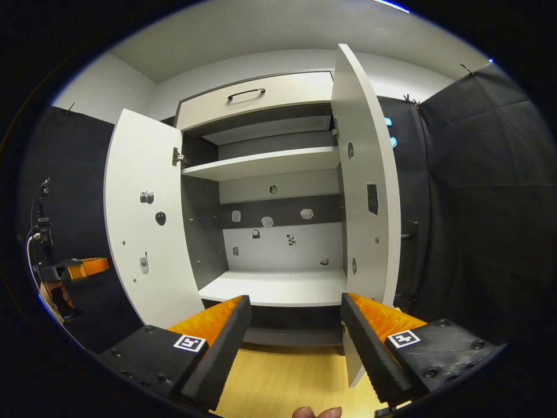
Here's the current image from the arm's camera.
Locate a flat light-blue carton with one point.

I'd need a view that shows the flat light-blue carton, and this one doesn't.

In three-dimensional space, how far apart are the spot at (426, 194) and the spot at (277, 245)?

The spot at (426, 194) and the spot at (277, 245) are 54.8 cm apart.

What's the distance from my viewpoint to the white double-door shoe cabinet @ (279, 249)?

From the look of it, the white double-door shoe cabinet @ (279, 249) is 53.0 cm from the camera.

